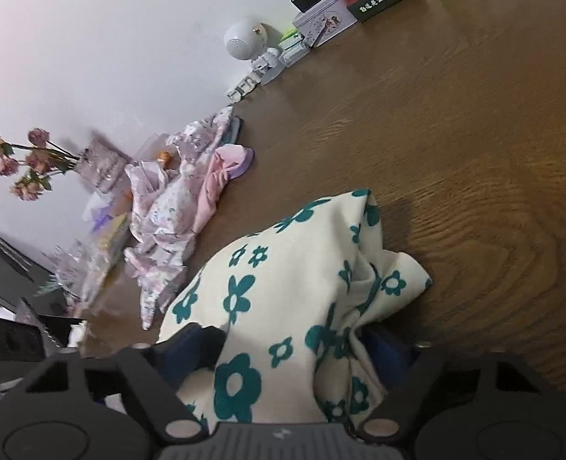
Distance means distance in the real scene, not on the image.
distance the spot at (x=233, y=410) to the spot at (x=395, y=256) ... 9 centimeters.
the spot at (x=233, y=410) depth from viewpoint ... 11 centimeters.
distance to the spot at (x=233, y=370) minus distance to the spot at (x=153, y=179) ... -33 centimeters.
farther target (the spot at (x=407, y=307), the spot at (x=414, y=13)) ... The spot at (x=414, y=13).
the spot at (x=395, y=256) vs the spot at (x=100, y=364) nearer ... The spot at (x=100, y=364).
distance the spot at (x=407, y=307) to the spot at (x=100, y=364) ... 13 centimeters.
